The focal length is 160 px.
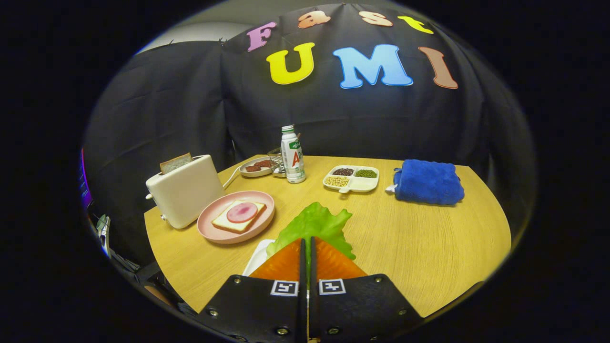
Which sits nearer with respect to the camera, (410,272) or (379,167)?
(410,272)

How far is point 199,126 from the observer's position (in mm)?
823

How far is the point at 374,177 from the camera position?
0.438 meters

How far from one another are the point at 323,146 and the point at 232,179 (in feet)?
1.558

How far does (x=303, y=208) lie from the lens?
0.377 m

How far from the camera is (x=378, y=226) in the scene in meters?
0.276

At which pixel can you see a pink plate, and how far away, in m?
(214,233), 0.287 m

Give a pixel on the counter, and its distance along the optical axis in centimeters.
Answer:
(405,238), 22.6 centimeters

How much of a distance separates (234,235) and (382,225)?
310 millimetres

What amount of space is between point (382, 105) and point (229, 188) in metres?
0.746

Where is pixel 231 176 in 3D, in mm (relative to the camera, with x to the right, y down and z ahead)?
(-345, -9, 624)

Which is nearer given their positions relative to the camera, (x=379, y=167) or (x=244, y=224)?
(x=244, y=224)

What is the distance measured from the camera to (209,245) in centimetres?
26.3

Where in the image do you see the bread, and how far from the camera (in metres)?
(233, 221), 0.305 metres

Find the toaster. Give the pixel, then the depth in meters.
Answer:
(183, 193), 0.308 meters

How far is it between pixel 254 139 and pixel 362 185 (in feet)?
2.615

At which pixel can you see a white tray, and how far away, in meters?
[257, 257], 0.219 meters

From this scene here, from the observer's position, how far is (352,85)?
1.874ft

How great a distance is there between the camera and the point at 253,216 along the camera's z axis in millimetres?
322

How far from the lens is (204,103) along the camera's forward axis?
0.789 meters

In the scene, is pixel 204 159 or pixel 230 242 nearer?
pixel 230 242

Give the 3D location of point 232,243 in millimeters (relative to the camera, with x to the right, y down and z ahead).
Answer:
(-163, 159, 272)

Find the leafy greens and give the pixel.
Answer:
[314, 224]
